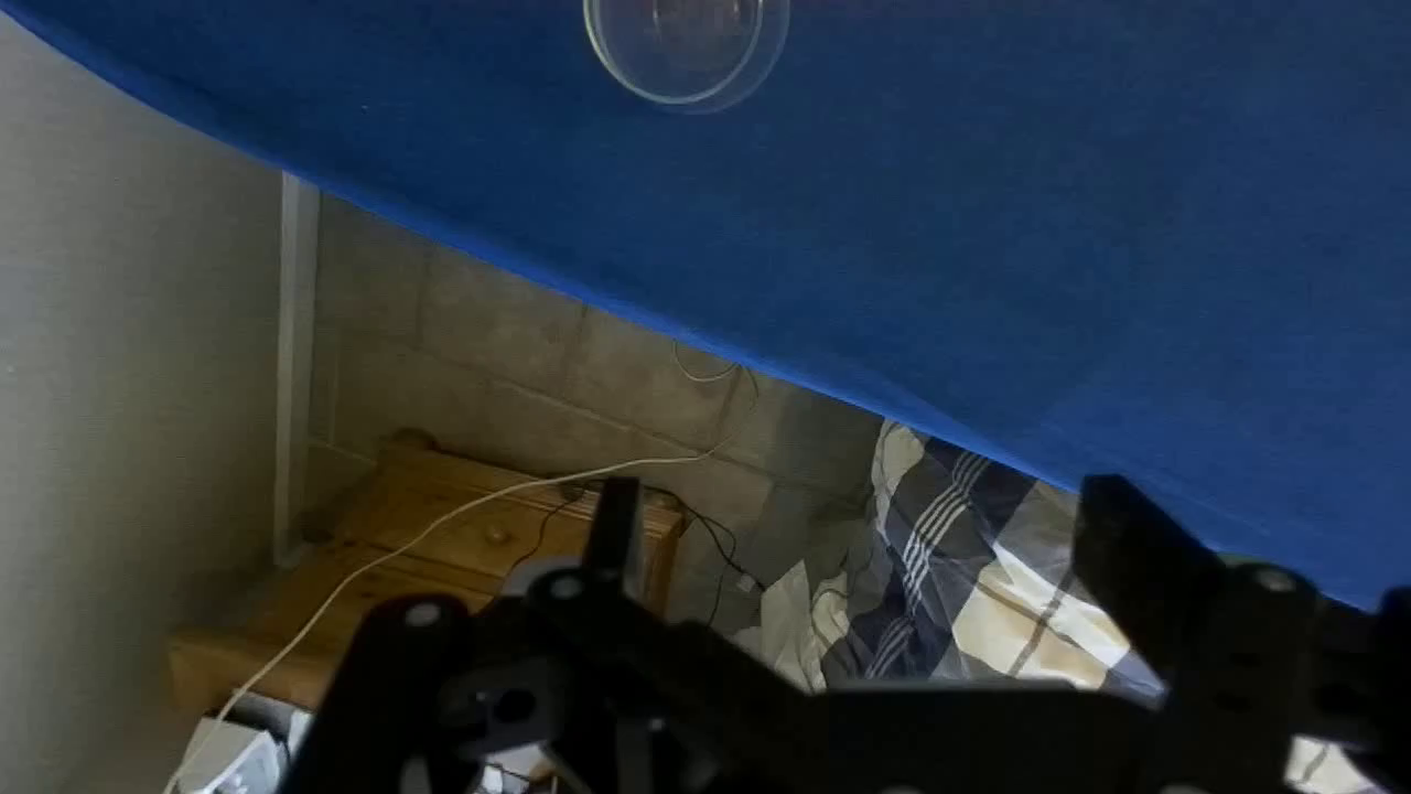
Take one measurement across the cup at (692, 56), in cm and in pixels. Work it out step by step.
Actual size: about 9.4 cm
Edge pixels: (598, 56), (779, 56)
Size in pixels = 779 - 598 = 181 px
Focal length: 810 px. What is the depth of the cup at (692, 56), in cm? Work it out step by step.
Distance = focal length * actual size / size in pixels = 810 * 9.4 / 181 = 42.1 cm
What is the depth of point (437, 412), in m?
1.782
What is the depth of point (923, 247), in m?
0.463
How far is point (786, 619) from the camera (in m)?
1.356
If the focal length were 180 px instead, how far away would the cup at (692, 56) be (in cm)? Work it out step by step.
Distance = focal length * actual size / size in pixels = 180 * 9.4 / 181 = 9.3 cm
